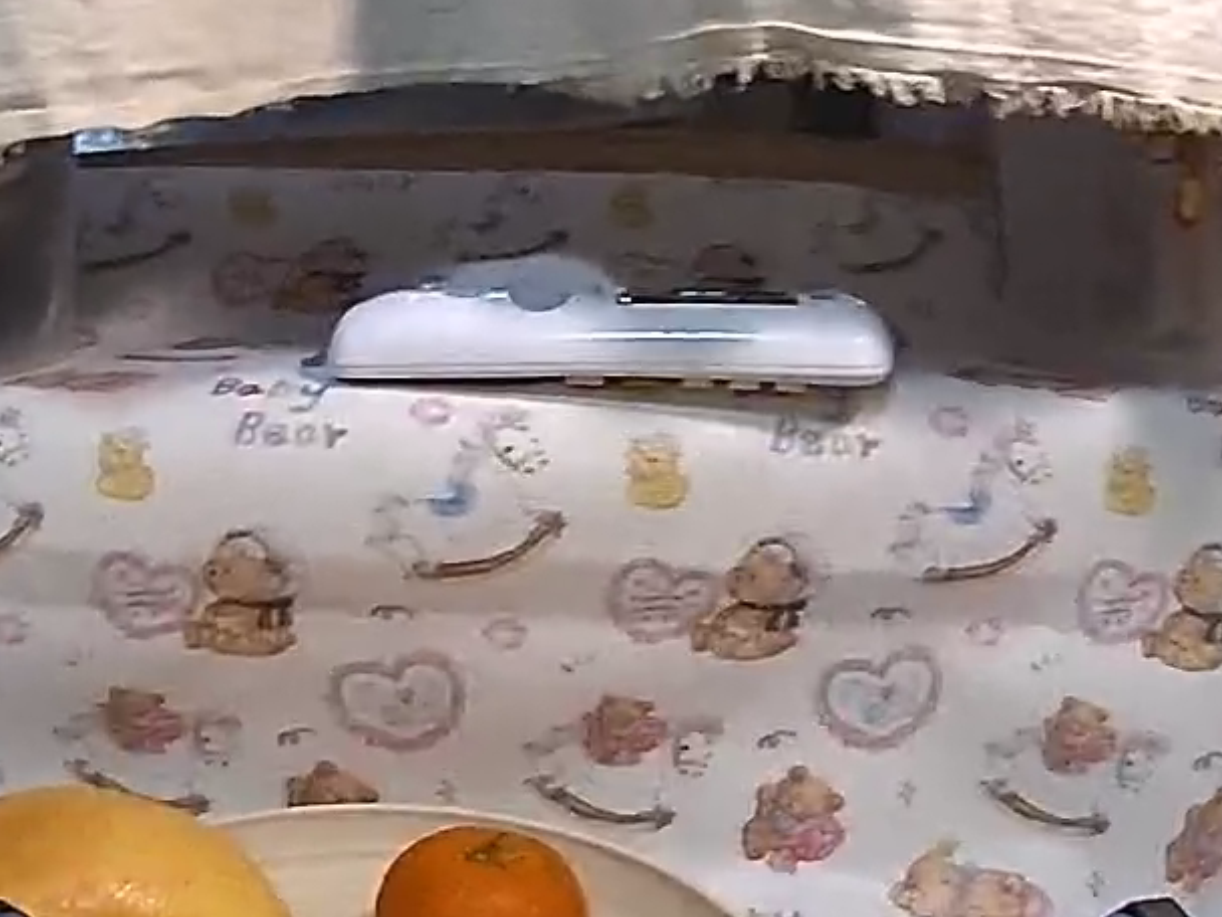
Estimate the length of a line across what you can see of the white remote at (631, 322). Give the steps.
Actual size ≈ 13.6 cm
Edge pixels: (339, 318), (886, 327)
Size in the image = √((886 − 339)² + (327 − 318)²) = 547 px
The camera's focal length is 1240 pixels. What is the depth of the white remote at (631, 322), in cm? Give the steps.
Depth = focal length × actual size / size in the image = 1240 × 13.6 / 547 = 30.8 cm
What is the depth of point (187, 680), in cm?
31.7
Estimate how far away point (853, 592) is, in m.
0.317
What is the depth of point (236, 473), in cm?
29.5
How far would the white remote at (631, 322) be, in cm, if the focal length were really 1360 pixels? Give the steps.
Depth = focal length × actual size / size in the image = 1360 × 13.6 / 547 = 33.8 cm
